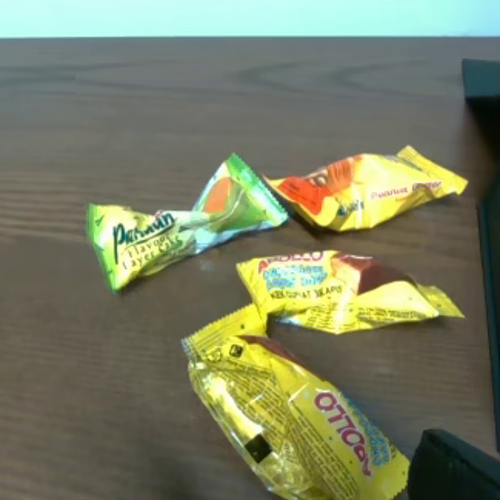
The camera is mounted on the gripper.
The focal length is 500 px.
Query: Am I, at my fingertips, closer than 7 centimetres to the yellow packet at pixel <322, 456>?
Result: No.
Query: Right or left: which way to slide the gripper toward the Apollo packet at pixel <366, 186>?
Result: Right.
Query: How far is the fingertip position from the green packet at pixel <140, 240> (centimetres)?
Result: 20.7 centimetres.
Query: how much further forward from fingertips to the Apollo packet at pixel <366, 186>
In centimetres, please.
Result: 23.4 centimetres.
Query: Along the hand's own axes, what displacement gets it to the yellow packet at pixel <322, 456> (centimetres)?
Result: Right 5.9 centimetres, then down 8.0 centimetres, then forward 7.7 centimetres.
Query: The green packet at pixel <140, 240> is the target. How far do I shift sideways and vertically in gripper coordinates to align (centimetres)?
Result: Left 2.1 centimetres, then down 3.7 centimetres.
